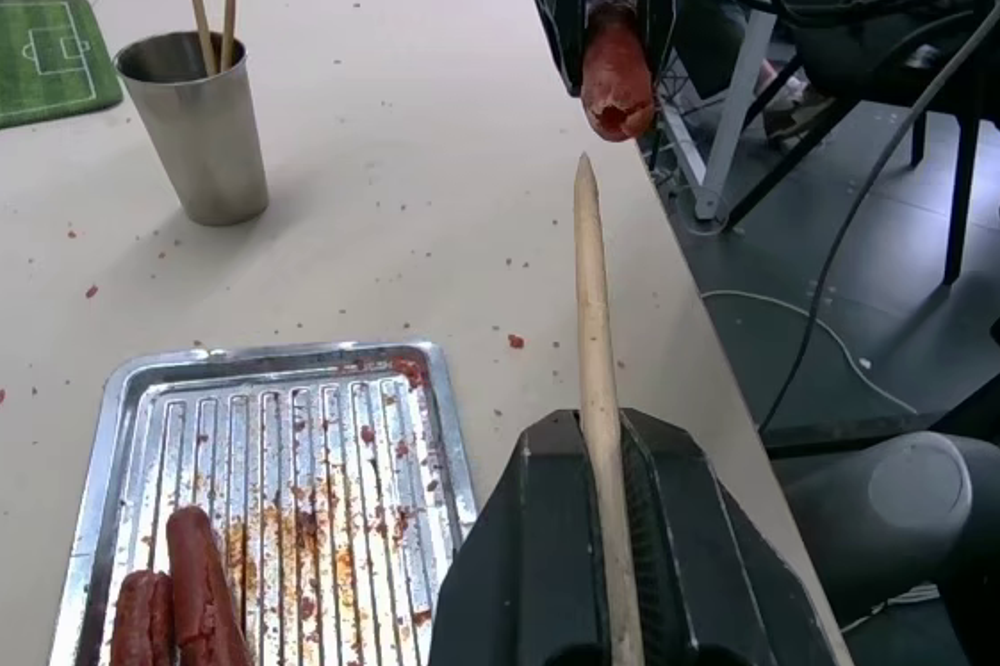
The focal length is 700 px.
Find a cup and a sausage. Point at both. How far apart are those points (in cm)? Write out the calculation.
Cup: at (195, 127), depth ≈ 34.5 cm
Sausage: at (615, 82), depth ≈ 14.7 cm
Gap across the image ≈ 19.7 cm
Depth gap = 34.5 - 14.7 = 19.8 cm
Total distance = √(gap across the image² + depth gap²) = √(19.7² + 19.8²) = 27.9 cm
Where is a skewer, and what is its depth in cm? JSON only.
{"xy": [594, 314], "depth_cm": 11.1}
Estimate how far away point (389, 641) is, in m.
0.229
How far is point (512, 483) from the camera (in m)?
0.075
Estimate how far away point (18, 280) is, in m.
0.351
